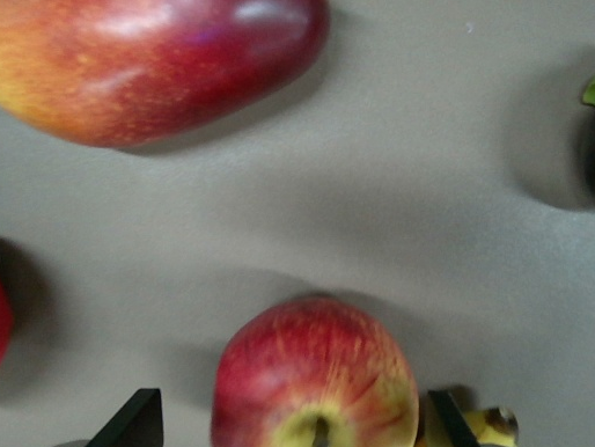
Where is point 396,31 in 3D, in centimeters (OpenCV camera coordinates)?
(4.0, -7.6, 18.1)

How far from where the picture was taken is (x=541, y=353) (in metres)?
0.19

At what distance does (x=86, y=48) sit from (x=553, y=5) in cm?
17.1

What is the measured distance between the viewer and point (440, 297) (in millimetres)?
192

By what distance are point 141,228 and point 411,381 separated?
0.414 feet

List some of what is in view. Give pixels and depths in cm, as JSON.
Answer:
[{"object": "apple", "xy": [313, 410], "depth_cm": 13.4}]

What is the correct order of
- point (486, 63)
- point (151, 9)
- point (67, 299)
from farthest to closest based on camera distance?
point (67, 299)
point (486, 63)
point (151, 9)

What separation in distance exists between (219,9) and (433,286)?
5.27 inches

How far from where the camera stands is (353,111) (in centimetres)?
18.5

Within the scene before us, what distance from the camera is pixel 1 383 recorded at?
0.679 feet

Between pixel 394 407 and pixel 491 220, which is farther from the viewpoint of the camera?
pixel 491 220

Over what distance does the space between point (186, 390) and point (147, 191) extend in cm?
9.1

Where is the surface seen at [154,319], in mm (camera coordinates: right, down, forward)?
(-63, 42, 200)

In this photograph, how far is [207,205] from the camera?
19.3 centimetres

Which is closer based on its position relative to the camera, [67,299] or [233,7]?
[233,7]

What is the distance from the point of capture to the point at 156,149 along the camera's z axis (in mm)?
191

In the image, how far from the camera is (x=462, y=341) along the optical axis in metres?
0.19

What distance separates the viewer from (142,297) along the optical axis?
0.20 meters
